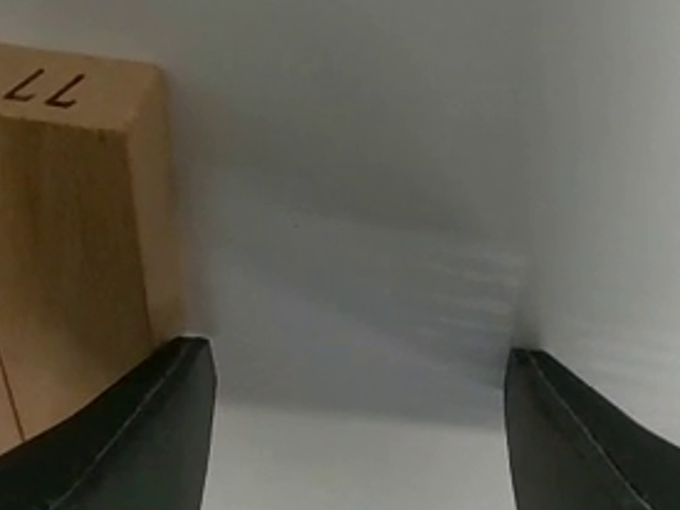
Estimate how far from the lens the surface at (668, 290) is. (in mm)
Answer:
Roughly 133 mm
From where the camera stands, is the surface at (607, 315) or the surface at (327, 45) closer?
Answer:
The surface at (327, 45)
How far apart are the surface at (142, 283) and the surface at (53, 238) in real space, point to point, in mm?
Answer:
Roughly 13 mm
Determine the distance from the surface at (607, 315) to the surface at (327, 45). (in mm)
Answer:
Roughly 56 mm
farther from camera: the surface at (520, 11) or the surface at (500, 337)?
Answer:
The surface at (500, 337)
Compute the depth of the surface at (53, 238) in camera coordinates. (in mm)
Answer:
Roughly 127 mm
